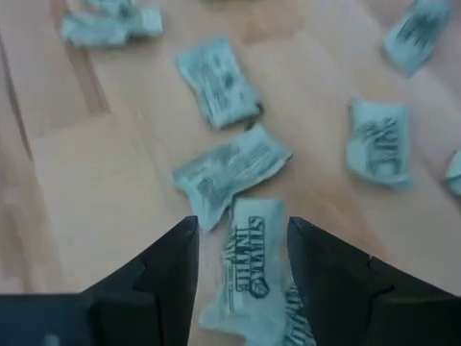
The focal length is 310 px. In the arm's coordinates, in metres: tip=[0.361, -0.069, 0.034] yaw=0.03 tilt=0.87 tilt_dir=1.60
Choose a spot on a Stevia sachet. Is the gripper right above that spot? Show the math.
Stevia sachet: pixel (249, 261)
Spot straight below the gripper: (241, 249)
Gap right in the picture ≈ 0.003 m
Gap up in the picture ≈ -0.005 m
Picture right, in the arm's axes = (cos(yaw), sin(yaw)) = (cos(0.03), sin(0.03)) = (1.000, 0.030)
Picture up, in the arm's axes = (-sin(yaw), cos(yaw)) = (-0.030, 1.000)
Move = gap right × picture right + gap up × picture up = 0.003 × (1.000, 0.030) + (-0.005) × (-0.030, 1.000) = (0.003, -0.005) m
Target = tip + move = (0.361, -0.069) + (0.003, -0.005) = (0.364, -0.074) m
Distance to move = √(0.003² + (-0.005)²) = 0.006 m
Lined up (within 0.02 m)? 0.006 < 0.02, so yes
